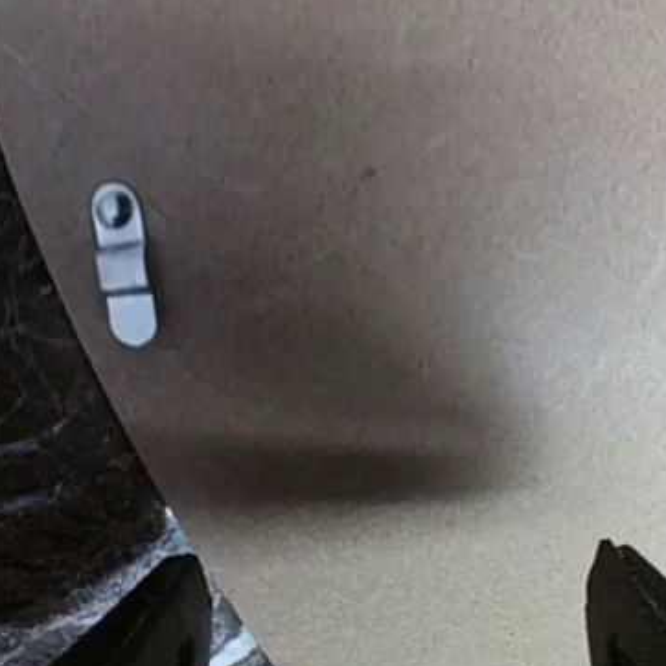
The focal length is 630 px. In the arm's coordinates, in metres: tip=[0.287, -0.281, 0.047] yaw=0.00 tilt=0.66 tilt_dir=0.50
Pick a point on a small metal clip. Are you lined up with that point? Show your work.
Small metal clip: pixel (116, 214)
Where the gripper would land if lowered vertically: (339, 536)
Offset right in the picture: about -0.033 m
Offset up in the picture: about 0.061 m
Picture right, in the arm's axes = (cos(yaw), sin(yaw)) = (cos(0.00), sin(0.00)) = (1.000, 0.000)
Picture up, in the arm's axes = (-sin(yaw), cos(yaw)) = (0.000, 1.000)
Move = offset right * picture right + offset up * picture up = -0.033 * (1.000, 0.000) + 0.061 * (0.000, 1.000) = (-0.033, 0.061) m
Goal = tip + move = (0.287, -0.281) + (-0.033, 0.061) = (0.254, -0.220) m
Distance to move = sqrt((-0.033)^2 + 0.061^2) = 0.069 m
Lined up (within 0.02 m)? 0.069 >= 0.02, so no
